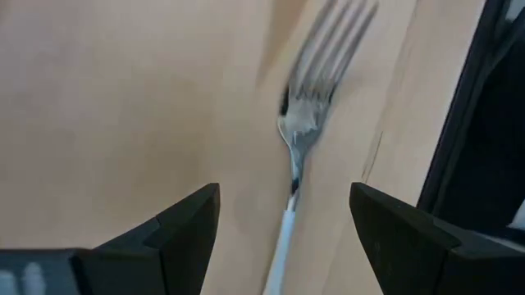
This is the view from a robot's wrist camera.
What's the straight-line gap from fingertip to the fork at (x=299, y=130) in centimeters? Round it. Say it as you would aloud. three centimetres
